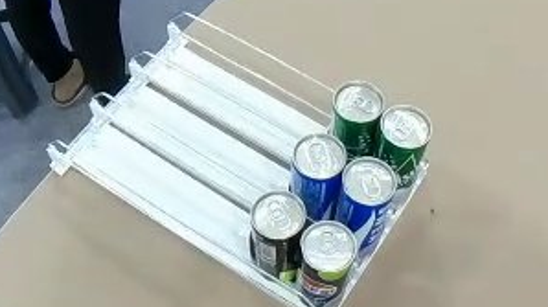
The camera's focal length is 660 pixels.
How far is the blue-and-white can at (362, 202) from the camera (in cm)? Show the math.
Actual size ≈ 4.8 cm
Edge pixels: (341, 196), (388, 211)
Size in pixels = √((388 − 341)² + (211 − 196)²) = 49 px
Depth = focal length × actual size ÷ size in pixels = 660 × 4.8 ÷ 49 = 64.7 cm
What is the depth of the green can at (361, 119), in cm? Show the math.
Actual size ≈ 4.4 cm
Edge pixels: (334, 118), (378, 121)
Size in pixels = √((378 − 334)² + (121 − 118)²) = 44 px
Depth = focal length × actual size ÷ size in pixels = 660 × 4.4 ÷ 44 = 66.0 cm
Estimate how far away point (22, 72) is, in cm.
169.5
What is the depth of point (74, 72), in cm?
173.6
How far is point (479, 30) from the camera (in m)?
0.904
